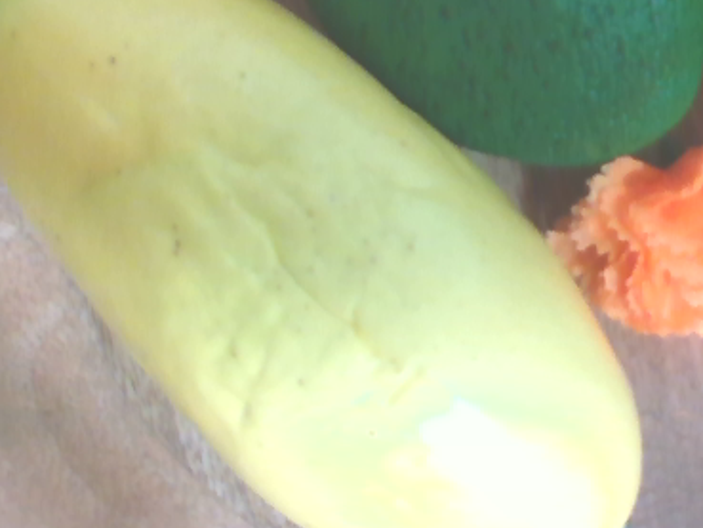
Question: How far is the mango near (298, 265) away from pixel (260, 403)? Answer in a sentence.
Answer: A string stretched from the mango near (298, 265) to pixel (260, 403) would measure 0.020 m.

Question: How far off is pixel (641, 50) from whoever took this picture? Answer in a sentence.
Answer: The estimated depth of pixel (641, 50) from the camera is 0.176 m.

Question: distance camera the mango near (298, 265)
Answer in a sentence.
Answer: Seen from the camera, the mango near (298, 265) lies at a depth of 0.160 m.

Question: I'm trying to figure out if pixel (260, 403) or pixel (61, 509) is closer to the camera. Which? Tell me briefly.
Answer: Depth-wise, of pixel (260, 403) and pixel (61, 509), the nearer is pixel (260, 403).

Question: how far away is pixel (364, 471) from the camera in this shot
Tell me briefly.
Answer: The scene depth at pixel (364, 471) is 0.165 m.

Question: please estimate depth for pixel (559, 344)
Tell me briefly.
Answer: Pixel (559, 344) appears at a camera distance of 0.170 m.

